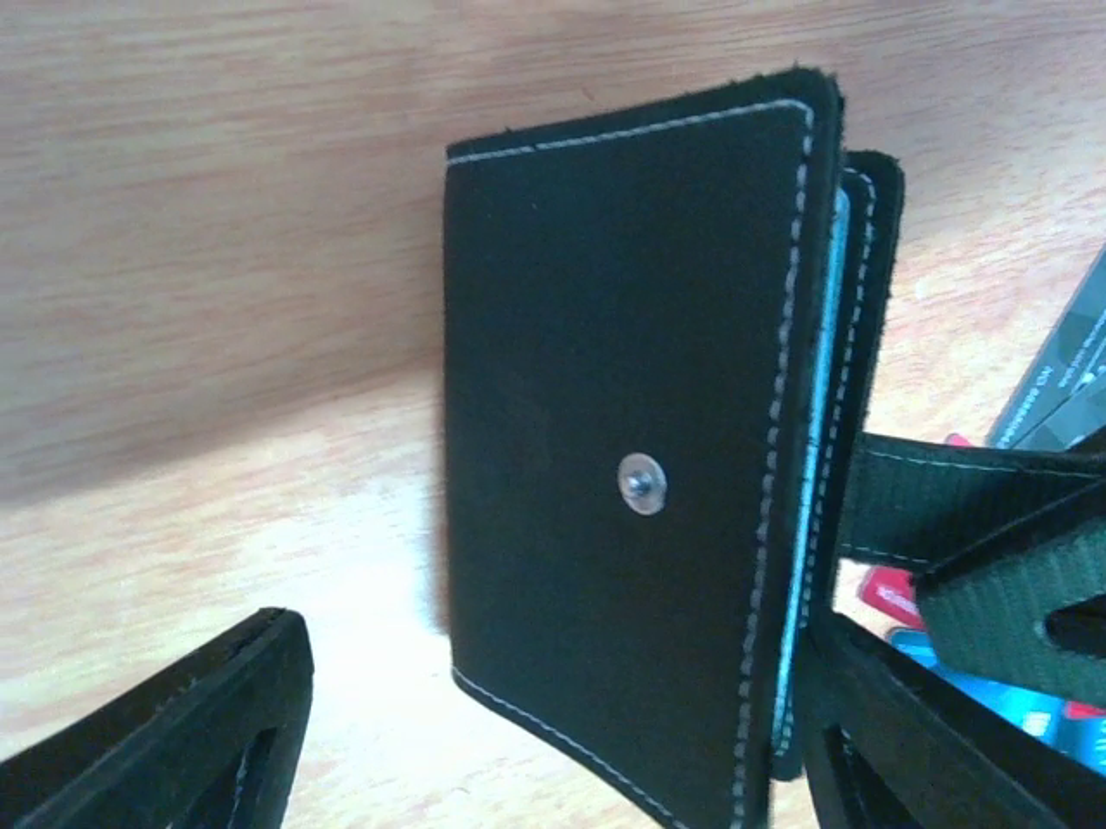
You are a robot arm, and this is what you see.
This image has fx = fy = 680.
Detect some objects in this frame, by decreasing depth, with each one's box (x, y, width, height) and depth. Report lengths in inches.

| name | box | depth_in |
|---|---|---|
| dark gray card | [987, 250, 119, 199] | 7.7 |
| black leather wallet | [444, 69, 460, 760] | 3.5 |

